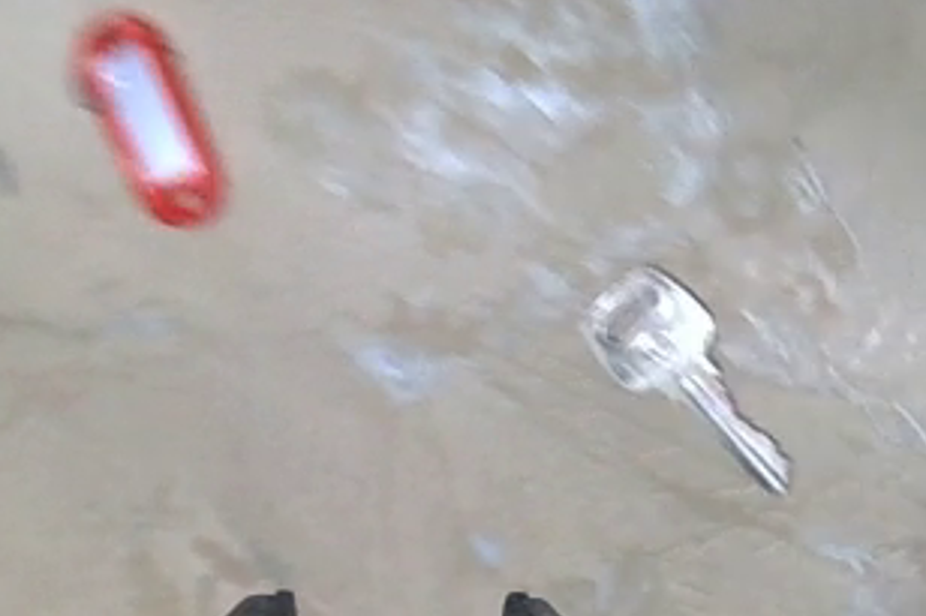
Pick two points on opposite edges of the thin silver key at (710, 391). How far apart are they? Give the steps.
Real span ≈ 5.3 cm
Edges: (607, 288), (790, 471)
Apparent span = sqrt((790 - 607)^2 + (471 - 288)^2) = 259 px
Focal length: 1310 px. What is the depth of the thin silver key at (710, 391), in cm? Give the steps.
Distance from the camera = focal length * real span / apparent span = 1310 * 5.3 / 259 = 26.8 cm
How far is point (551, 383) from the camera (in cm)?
28.2
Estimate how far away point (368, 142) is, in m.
0.28
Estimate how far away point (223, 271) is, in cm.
30.5
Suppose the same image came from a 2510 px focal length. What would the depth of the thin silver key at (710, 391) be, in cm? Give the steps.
Distance from the camera = focal length * real span / apparent span = 2510 * 5.3 / 259 = 51.4 cm
